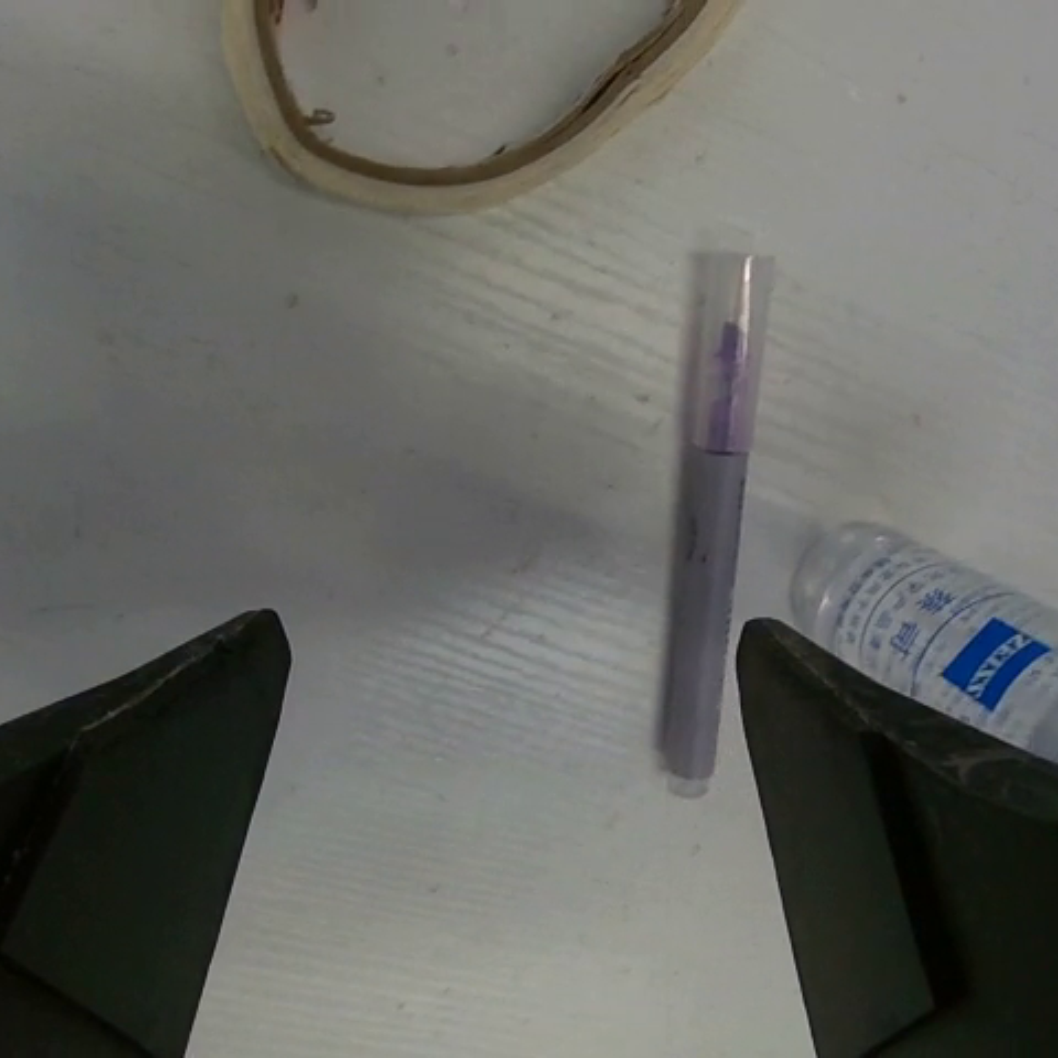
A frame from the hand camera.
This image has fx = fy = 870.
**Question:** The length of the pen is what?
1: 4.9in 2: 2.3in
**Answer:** 1

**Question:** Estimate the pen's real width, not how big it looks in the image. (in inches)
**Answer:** 0.5in.

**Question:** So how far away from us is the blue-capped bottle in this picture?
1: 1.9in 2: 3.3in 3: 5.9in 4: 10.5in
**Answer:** 3

